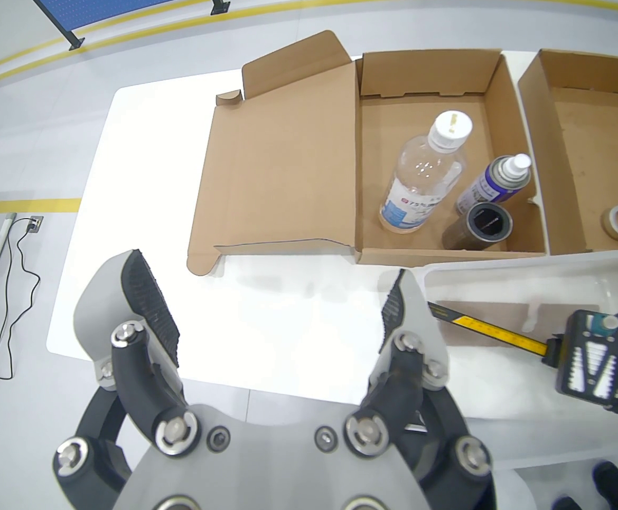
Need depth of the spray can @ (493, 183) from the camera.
30.5 centimeters

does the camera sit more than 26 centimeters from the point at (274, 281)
Yep

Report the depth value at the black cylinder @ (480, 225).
32.4 centimeters

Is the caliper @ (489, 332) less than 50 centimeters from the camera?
Yep

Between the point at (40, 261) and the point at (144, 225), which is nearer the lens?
The point at (144, 225)

